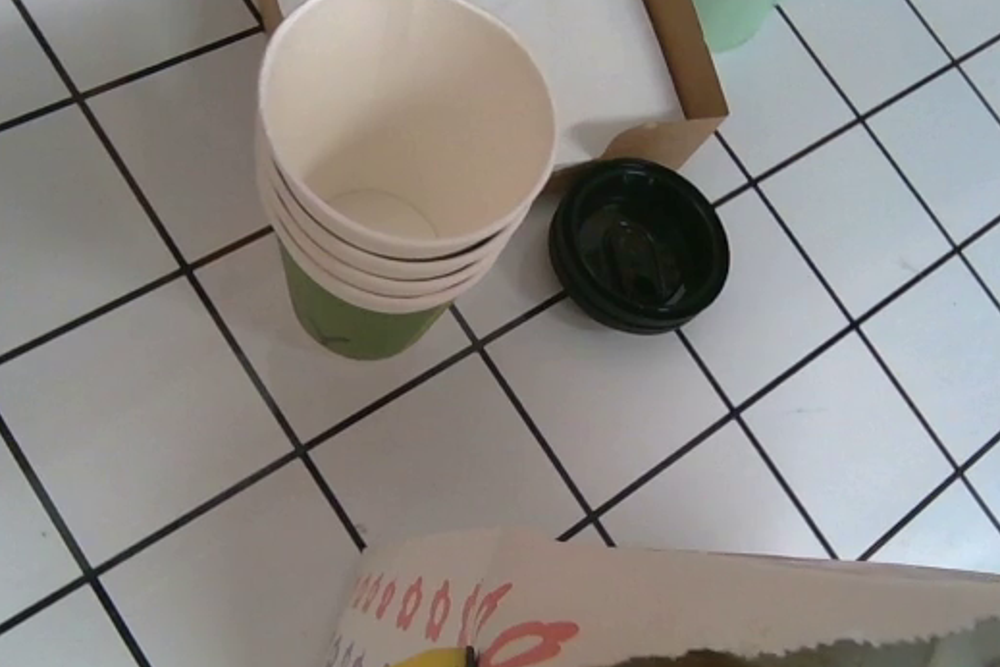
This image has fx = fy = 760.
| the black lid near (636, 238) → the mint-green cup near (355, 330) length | 169 mm |
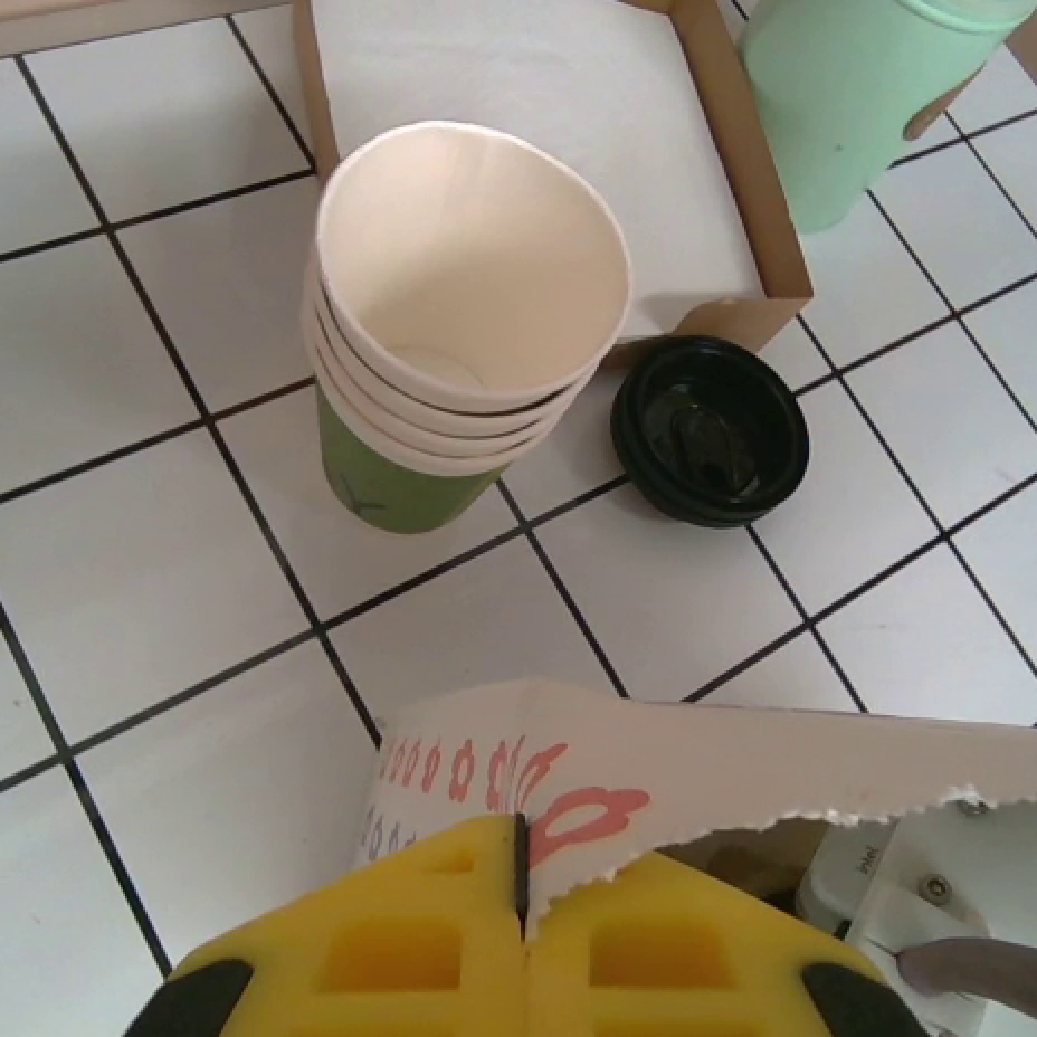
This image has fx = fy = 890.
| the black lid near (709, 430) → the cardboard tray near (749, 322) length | 54 mm |
